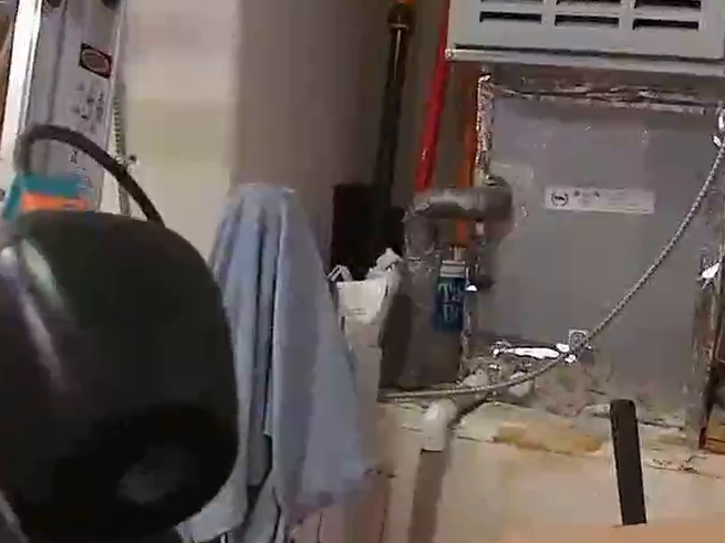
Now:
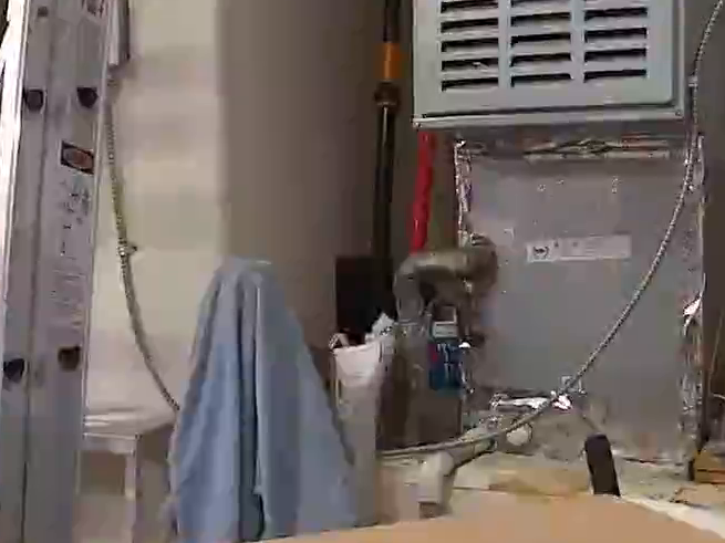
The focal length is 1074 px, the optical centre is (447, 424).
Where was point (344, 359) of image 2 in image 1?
[348, 294]
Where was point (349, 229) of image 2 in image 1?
[351, 155]
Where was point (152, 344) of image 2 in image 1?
hidden
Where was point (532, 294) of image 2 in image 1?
[547, 242]
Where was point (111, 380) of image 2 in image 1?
hidden
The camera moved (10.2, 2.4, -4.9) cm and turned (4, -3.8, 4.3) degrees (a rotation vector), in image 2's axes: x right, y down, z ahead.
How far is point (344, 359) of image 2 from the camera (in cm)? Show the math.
In image 1: (348, 294)
Lens distortion: small
Corrected for the turn = (348, 294) rotated by (-4, 3.8, -4.3) degrees = (413, 375)
Parallax in x = 413 − 344 = 69 px
Pixels from centre = 413 − 447 = -34 px
Depth = (focal length × move right − pixels from centre × move ahead) ÷ parallax = (1074 × 10.2 − (-34) × (-4.9)) ÷ 69 = (10954.8 − 166.6) ÷ 69 = 10788.2 ÷ 69 = 156.4 cm
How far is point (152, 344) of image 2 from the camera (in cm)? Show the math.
In image 1: hidden, so can't triangulate
Estimated depth ≈ 153.7 cm
